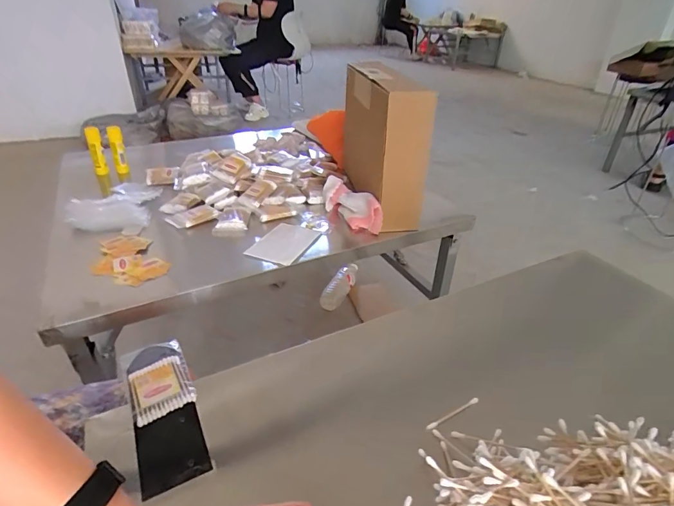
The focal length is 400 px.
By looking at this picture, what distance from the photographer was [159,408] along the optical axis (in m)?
0.416

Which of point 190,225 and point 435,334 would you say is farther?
point 435,334

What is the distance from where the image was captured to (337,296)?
134.2 cm

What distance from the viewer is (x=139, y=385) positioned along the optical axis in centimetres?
43.9

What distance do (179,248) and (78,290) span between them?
17.1 centimetres

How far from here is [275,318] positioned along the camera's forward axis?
50.45 inches

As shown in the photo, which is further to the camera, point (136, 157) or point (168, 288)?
point (136, 157)

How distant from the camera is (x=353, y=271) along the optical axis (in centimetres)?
142.8

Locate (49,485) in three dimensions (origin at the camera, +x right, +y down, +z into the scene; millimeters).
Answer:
(-186, 150, 261)

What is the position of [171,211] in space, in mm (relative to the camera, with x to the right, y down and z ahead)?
(-343, -86, 836)

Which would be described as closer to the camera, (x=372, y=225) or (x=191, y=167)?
(x=372, y=225)

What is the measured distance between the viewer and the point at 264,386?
206.0 centimetres

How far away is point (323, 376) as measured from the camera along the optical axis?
6.531 ft

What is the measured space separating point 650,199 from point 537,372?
1167 mm

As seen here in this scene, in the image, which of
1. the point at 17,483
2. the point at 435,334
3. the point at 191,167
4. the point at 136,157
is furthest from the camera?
the point at 435,334

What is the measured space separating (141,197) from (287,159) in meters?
0.347

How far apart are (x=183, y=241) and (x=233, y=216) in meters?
0.106

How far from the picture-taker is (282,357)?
2.044m

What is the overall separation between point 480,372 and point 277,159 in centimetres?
127.3

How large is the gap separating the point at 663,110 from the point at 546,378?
1.391 m

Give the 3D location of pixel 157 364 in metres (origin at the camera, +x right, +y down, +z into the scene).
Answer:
(-0.206, 0.127, 0.463)

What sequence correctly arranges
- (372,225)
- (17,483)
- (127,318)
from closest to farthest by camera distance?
1. (17,483)
2. (127,318)
3. (372,225)

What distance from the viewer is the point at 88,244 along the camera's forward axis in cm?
72.4
